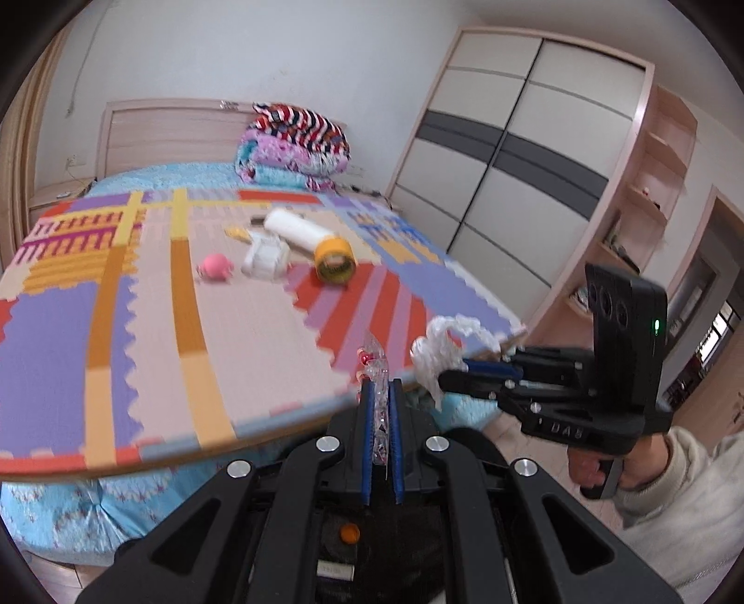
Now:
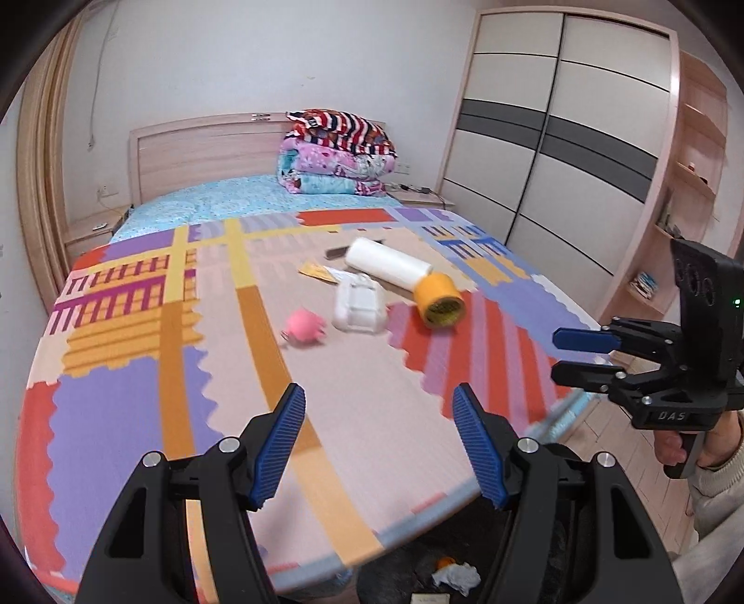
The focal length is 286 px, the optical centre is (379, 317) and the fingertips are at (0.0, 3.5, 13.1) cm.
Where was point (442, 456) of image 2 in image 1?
[307, 376]
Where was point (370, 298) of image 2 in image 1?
[274, 251]
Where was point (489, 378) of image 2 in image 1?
[370, 328]
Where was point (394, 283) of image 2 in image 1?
[300, 246]
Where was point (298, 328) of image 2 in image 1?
[210, 266]
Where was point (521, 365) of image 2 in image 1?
[407, 324]
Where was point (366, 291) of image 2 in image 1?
[273, 247]
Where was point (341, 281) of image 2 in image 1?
[255, 239]
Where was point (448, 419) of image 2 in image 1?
[321, 350]
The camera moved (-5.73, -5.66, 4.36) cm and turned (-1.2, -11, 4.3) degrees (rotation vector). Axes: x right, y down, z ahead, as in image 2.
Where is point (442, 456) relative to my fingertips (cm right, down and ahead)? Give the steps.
In image 1: (307, 376)
Lens distortion: too large to triangulate
Depth ≈ 19.0 cm
Right of the camera ≈ 4.6 cm
Down from the camera ≈ 10.3 cm
Offset = (right, down, depth) − fingertips = (4.6, 10.3, 19.0) − (0.0, 3.5, 13.1) = (4.6, 6.8, 5.9) cm
Would closing now pinch that exact spot? no
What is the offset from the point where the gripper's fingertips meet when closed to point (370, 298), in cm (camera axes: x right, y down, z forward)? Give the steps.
In image 1: (274, 251)
Lens distortion: too large to triangulate
Depth ≈ 28.3 cm
Right of the camera = (x − centre x) × depth / focal length = (370 − 379) × 28.3 / 286 = -0.9 cm
Down from the camera = (y − centre y) × depth / focal length = (298 − 317) × 28.3 / 286 = -1.9 cm
Offset = (right, down, depth) − fingertips = (-0.9, -1.9, 28.3) − (0.0, 3.5, 13.1) = (-0.9, -5.4, 15.2) cm
Would closing now pinch that exact spot? no
